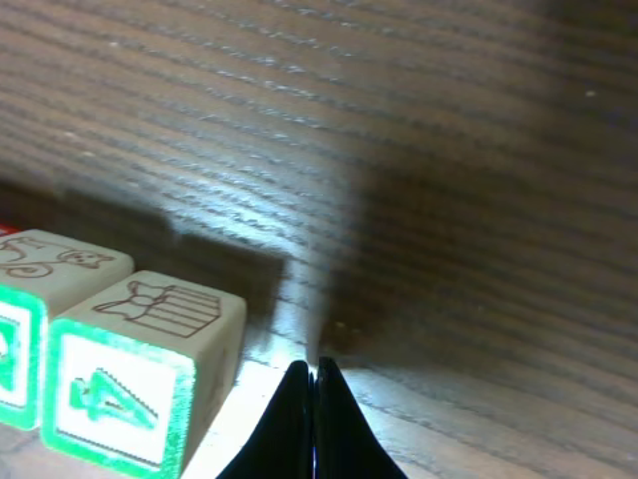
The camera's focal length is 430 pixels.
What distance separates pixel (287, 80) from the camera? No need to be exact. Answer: 9 centimetres or so.
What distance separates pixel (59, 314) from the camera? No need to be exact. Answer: 8 centimetres or so.
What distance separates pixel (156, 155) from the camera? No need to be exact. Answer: 10 centimetres or so.
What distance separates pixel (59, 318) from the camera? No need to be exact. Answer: 8 centimetres or so.
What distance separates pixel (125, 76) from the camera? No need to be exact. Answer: 10 centimetres or so.
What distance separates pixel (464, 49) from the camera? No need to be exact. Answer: 9 centimetres or so.
